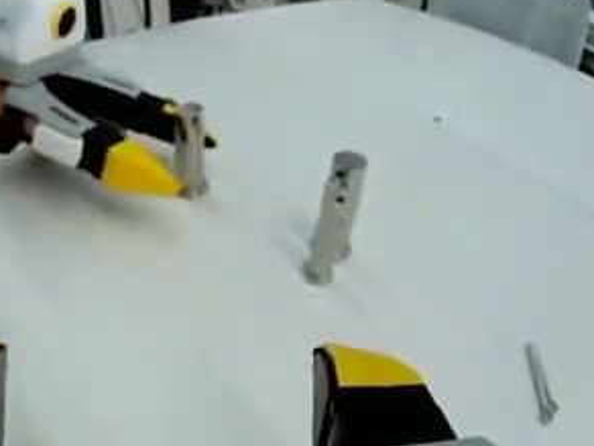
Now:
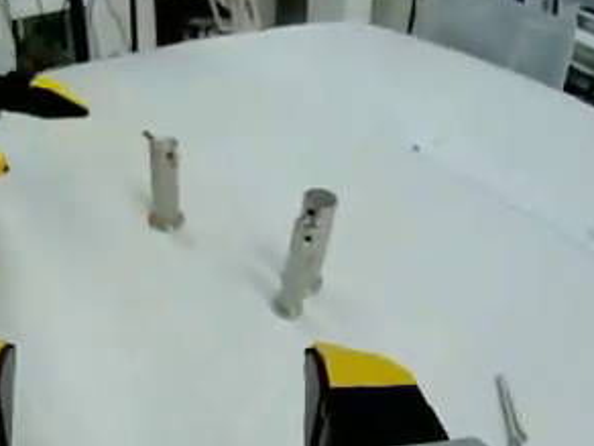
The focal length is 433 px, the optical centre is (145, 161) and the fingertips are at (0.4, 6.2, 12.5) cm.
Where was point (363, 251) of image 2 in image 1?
[390, 220]
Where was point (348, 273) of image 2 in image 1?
[378, 243]
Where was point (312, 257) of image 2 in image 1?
[341, 222]
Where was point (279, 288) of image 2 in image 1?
[308, 254]
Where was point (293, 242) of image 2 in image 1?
[323, 205]
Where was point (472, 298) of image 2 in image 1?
[498, 267]
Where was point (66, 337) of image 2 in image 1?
[77, 314]
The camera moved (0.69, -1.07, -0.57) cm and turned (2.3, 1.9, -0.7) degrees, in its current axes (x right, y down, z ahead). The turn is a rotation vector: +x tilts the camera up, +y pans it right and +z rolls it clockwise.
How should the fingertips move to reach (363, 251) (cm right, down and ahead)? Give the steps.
Match in image 1: (390, 220)
Lens distortion: too large to triangulate
Estimated depth ≈ 26.6 cm
Right of the camera ≈ 14.9 cm
Down from the camera ≈ 6.2 cm
From the fingertips = (right, down, depth) - fingertips = (14.9, 6.2, 26.6) - (0.4, 6.2, 12.5) = (14.5, 0.0, 14.1) cm
Is that point where the fingertips would close? no
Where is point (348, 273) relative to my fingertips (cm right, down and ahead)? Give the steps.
Match in image 1: (378, 243)
Lens distortion: too large to triangulate
Estimated depth ≈ 24.9 cm
Right of the camera ≈ 13.0 cm
Down from the camera ≈ 7.2 cm
From the fingertips = (right, down, depth) - fingertips = (13.0, 7.2, 24.9) - (0.4, 6.2, 12.5) = (12.6, 1.0, 12.4) cm
Is that point where the fingertips would close? no
